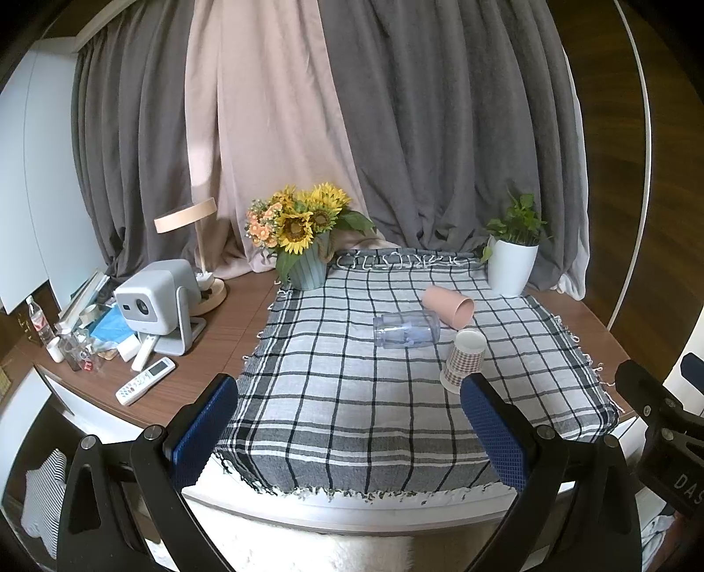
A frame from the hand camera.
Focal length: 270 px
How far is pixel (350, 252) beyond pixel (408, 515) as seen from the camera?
0.370 meters.
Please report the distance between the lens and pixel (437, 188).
0.684 meters.
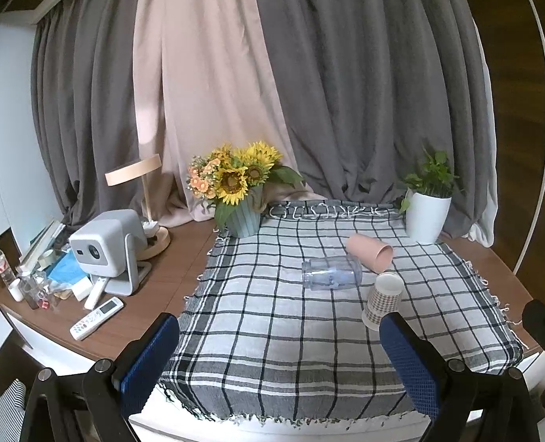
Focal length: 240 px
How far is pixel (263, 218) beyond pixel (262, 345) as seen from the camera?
0.455 meters.
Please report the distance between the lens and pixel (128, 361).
0.065 meters.
